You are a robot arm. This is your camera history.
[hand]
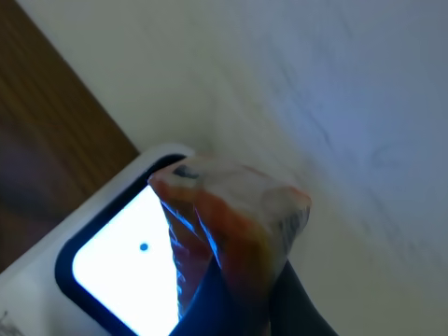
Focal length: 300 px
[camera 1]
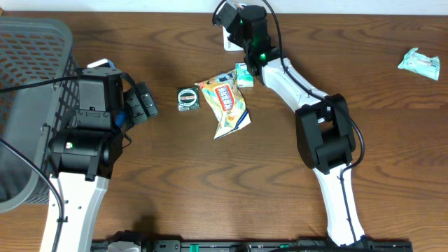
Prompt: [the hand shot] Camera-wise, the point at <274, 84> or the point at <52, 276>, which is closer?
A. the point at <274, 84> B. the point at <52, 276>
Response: B

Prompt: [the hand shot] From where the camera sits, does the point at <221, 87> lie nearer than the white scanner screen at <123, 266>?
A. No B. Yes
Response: A

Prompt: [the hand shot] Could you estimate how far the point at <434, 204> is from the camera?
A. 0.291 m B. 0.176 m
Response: B

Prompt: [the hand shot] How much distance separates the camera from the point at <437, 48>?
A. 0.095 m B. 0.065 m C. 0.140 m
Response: C

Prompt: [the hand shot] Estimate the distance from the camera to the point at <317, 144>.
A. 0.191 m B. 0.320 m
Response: A

